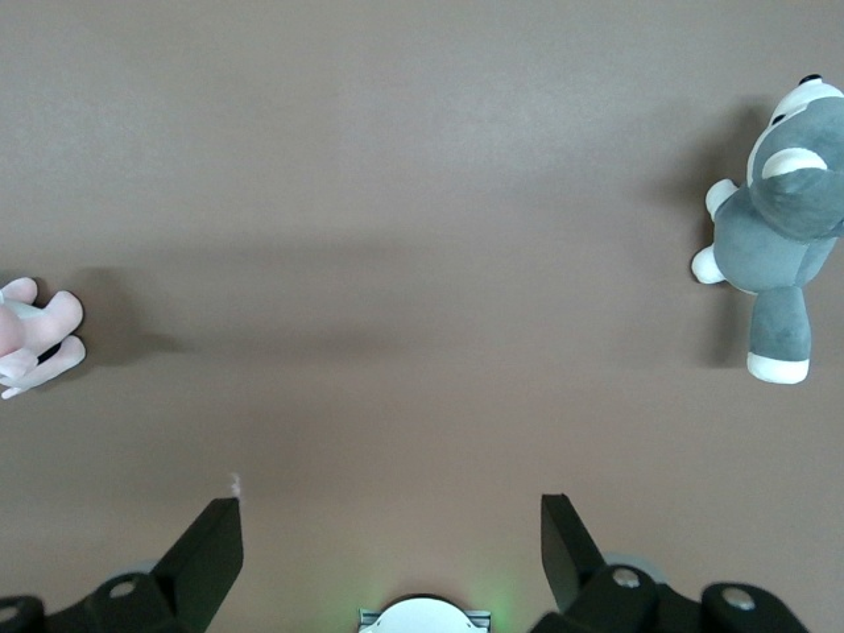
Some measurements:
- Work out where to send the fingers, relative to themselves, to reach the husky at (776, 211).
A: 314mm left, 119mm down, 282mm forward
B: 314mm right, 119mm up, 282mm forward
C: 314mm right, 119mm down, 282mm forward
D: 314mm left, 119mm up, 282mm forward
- B
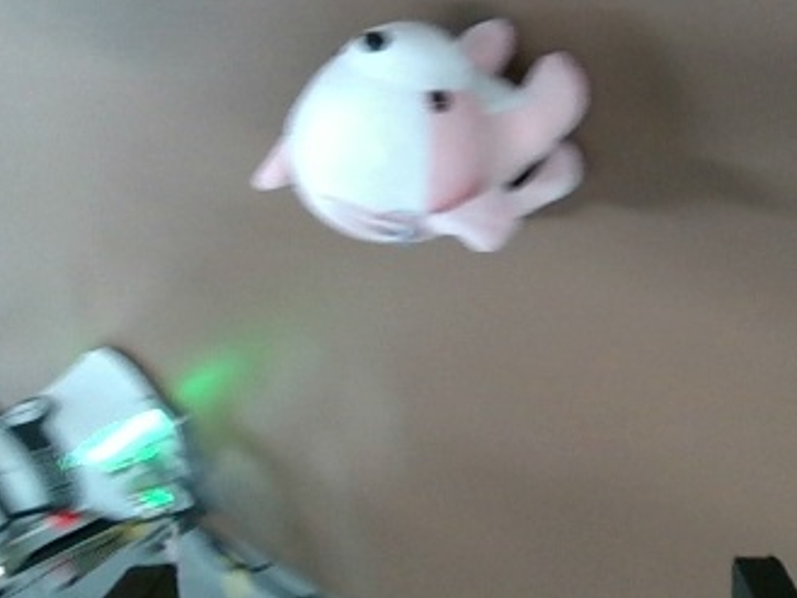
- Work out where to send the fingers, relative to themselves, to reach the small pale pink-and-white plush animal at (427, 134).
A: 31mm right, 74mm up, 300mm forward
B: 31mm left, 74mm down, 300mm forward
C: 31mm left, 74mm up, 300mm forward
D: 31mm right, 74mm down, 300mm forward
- C
